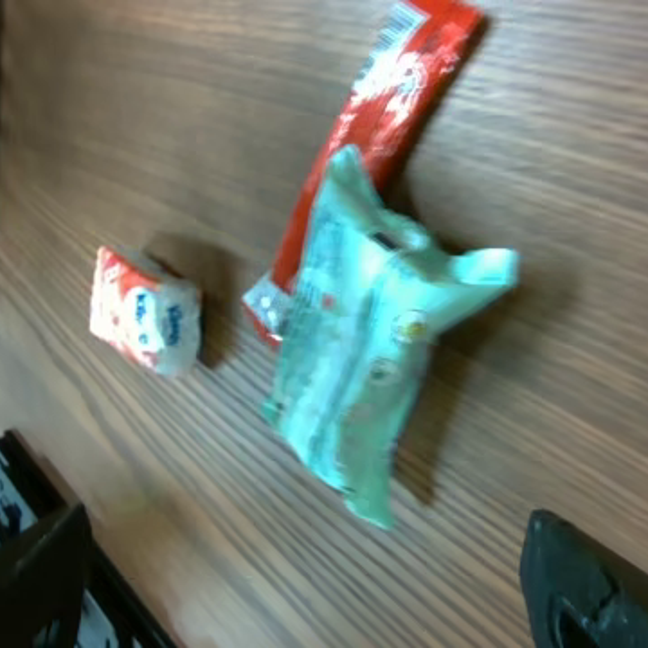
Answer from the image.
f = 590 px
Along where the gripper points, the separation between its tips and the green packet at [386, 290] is 9.5 cm.
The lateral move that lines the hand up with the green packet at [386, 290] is 2.4 cm right.
